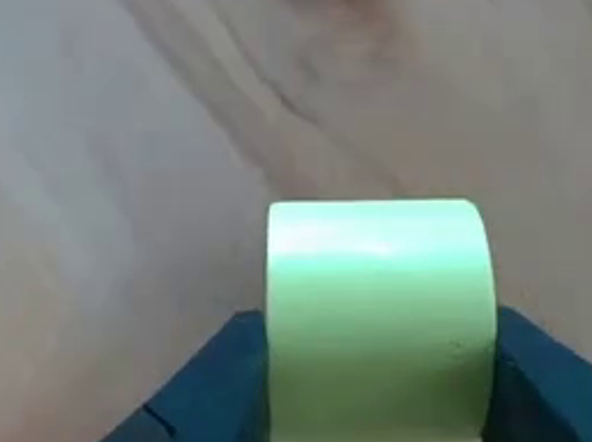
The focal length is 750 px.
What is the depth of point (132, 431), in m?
0.069
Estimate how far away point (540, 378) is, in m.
0.082
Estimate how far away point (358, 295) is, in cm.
9.3
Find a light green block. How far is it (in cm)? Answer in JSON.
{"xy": [381, 286], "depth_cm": 9.4}
